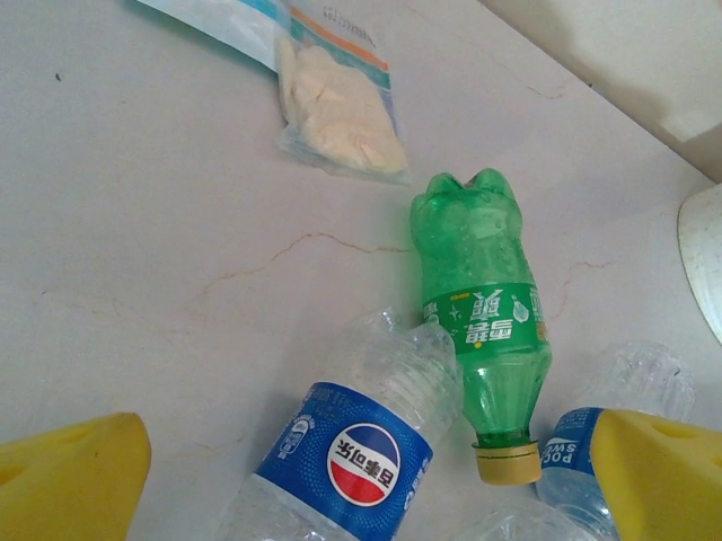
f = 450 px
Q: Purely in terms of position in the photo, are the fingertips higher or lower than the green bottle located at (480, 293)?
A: Lower.
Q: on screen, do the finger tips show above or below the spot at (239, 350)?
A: Below.
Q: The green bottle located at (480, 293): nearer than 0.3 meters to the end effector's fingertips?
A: Yes.
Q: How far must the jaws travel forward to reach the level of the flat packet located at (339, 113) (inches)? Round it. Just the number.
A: 8
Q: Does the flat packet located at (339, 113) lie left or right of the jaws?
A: left
